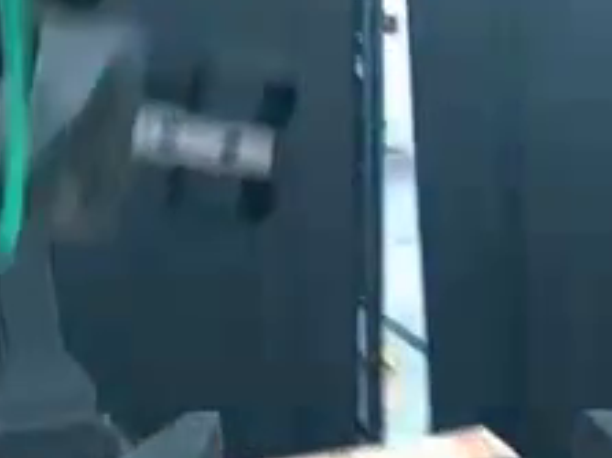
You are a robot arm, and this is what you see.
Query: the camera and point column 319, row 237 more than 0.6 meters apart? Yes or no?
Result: yes
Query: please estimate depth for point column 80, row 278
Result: About 1.33 meters from the camera.
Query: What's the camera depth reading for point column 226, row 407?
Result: Estimated at 1.44 meters.
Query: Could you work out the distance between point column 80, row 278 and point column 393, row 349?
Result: roughly 0.57 meters
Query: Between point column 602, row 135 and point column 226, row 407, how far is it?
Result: Just about 0.80 meters.
